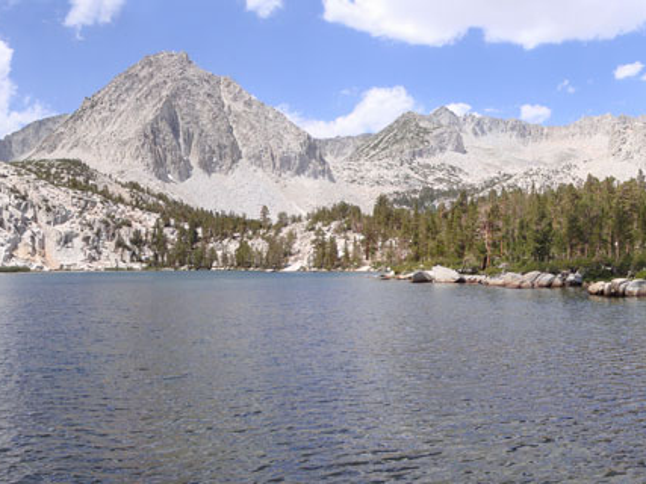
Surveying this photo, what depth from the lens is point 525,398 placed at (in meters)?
25.9

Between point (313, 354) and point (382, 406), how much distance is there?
43.7 ft

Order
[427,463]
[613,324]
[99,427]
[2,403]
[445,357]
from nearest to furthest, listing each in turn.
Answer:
[427,463], [99,427], [2,403], [445,357], [613,324]

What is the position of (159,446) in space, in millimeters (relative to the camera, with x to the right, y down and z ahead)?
(-4654, 6125, 22485)

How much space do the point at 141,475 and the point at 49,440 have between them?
5.56 metres

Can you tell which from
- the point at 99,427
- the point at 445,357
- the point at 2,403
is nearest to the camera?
the point at 99,427

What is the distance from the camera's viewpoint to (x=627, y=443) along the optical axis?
1931 centimetres

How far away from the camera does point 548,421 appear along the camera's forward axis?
22442mm

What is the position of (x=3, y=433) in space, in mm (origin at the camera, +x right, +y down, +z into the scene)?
(-9950, 6194, 25461)

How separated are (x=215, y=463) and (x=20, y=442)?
23.7ft

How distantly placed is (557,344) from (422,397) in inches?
629

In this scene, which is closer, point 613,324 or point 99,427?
point 99,427

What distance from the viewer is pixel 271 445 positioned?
71.5ft

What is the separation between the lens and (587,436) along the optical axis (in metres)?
20.4

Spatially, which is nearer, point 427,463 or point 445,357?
point 427,463

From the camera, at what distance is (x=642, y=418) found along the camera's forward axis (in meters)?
21.8

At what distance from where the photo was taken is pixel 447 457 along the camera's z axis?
19453mm

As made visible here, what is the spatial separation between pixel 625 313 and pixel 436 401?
122ft

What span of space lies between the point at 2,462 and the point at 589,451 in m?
16.5

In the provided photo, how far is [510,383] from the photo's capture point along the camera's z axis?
28.9 m

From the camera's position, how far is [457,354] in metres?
37.4

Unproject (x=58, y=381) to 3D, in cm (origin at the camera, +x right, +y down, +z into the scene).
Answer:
(-1121, 617, 3414)

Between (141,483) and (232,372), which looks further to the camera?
(232,372)
